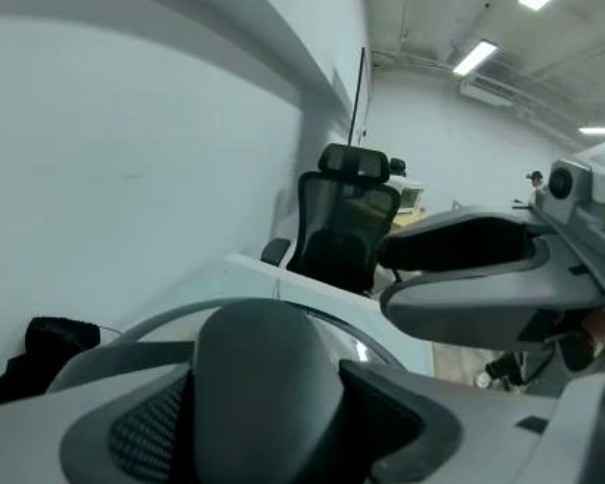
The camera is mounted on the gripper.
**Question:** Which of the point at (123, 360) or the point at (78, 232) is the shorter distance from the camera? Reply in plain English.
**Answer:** the point at (123, 360)

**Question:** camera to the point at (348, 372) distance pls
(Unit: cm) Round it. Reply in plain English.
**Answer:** Roughly 9 cm.

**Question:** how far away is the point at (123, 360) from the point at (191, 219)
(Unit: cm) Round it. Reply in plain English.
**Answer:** They're about 56 cm apart.

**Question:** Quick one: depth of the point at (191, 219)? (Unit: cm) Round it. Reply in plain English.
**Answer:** Depth: 59 cm.

